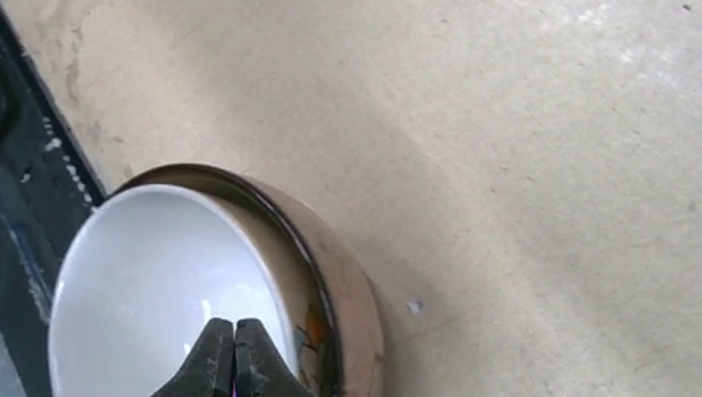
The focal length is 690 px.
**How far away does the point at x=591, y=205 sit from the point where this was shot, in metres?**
approx. 0.217 m

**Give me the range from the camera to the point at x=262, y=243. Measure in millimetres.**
approx. 183 mm

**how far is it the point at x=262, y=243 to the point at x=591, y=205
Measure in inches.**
approx. 3.9 in

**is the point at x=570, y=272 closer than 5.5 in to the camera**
no

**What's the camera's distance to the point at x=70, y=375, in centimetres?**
approx. 22.9 cm

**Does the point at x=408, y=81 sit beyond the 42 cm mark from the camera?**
no

